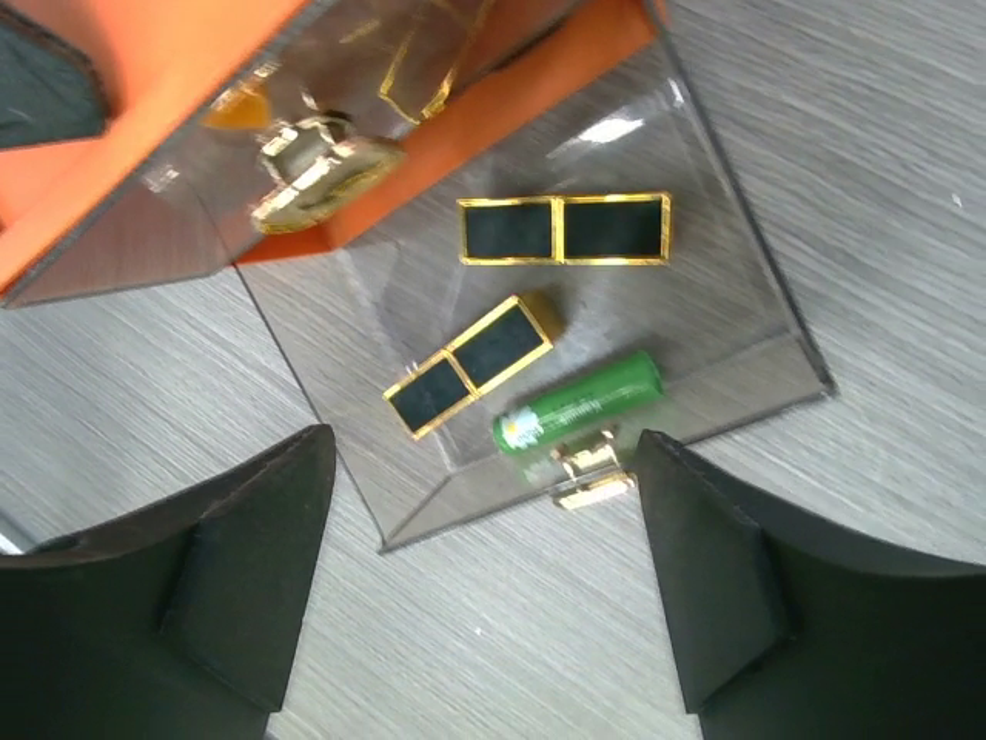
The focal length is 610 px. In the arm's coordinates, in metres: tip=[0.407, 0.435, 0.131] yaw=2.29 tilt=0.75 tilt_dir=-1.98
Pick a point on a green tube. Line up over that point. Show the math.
Green tube: pixel (627, 384)
Where the gripper would land: (585, 362)
Gap right in the image ≈ 0.021 m
Gap up in the image ≈ -0.003 m
Image right, in the arm's axes = (cos(yaw), sin(yaw)) = (cos(2.29), sin(2.29)) = (-0.659, 0.752)
Image up, in the arm's axes = (-sin(yaw), cos(yaw)) = (-0.752, -0.659)
Move = gap right · image right + gap up · image up = 0.021 · (-0.659, 0.752) + (-0.003) · (-0.752, -0.659) = (-0.012, 0.018) m
New position = tip + move = (0.407, 0.435) + (-0.012, 0.018) = (0.395, 0.453) m
Length of the move = √((-0.012)² + 0.018²) = 0.022 m
Lined up before the move (within 0.02 m)? 0.022 ≥ 0.02, so no
